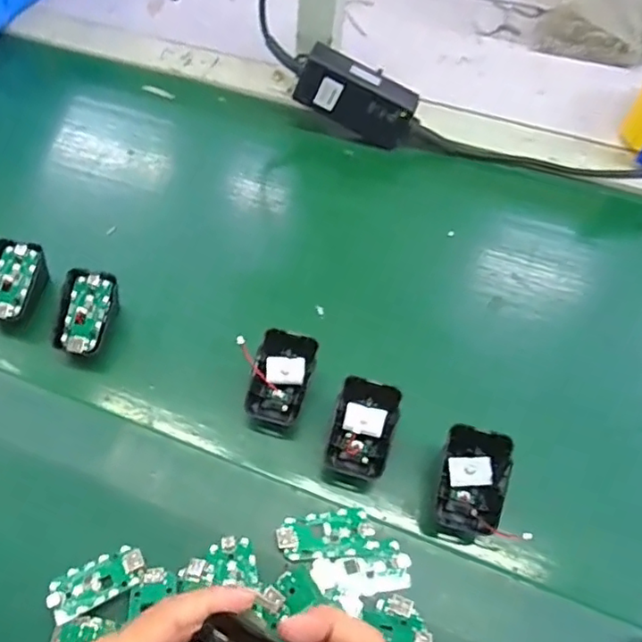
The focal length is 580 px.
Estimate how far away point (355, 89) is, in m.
0.557
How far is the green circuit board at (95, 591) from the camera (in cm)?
38.1
